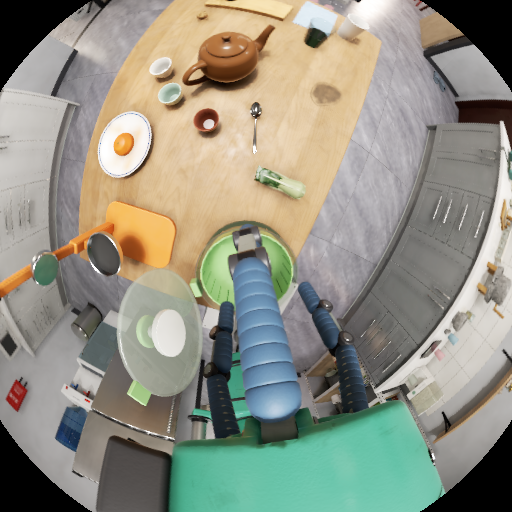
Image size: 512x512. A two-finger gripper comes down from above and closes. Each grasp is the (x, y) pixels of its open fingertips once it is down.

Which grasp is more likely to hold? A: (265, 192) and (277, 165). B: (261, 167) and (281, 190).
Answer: A

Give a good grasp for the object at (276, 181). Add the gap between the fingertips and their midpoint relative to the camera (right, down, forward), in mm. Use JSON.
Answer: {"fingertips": [[275, 193], [283, 171]], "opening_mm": 59, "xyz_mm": [58, -182, 426]}

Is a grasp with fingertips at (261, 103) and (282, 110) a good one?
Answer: No

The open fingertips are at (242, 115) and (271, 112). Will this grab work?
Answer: Yes

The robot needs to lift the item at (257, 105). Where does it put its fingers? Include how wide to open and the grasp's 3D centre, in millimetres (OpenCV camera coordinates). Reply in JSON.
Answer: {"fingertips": [[245, 107], [266, 114]], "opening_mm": 54, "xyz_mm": [0, -355, 352]}

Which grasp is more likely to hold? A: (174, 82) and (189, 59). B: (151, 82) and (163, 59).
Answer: B

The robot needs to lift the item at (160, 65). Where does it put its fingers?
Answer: [[151, 79], [176, 62]]

